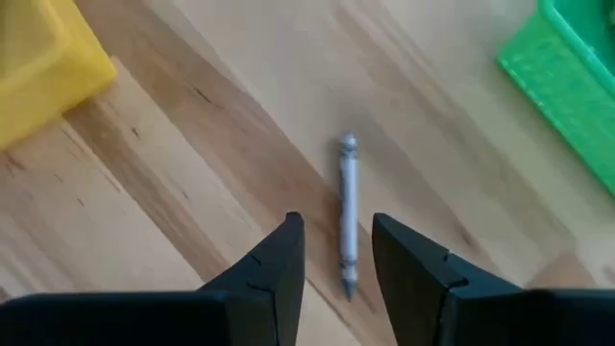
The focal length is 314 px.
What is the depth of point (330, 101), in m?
0.17
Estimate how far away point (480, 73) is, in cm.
17.2
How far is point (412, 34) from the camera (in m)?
0.17
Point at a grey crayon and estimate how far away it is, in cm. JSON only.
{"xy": [347, 213], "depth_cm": 16.8}
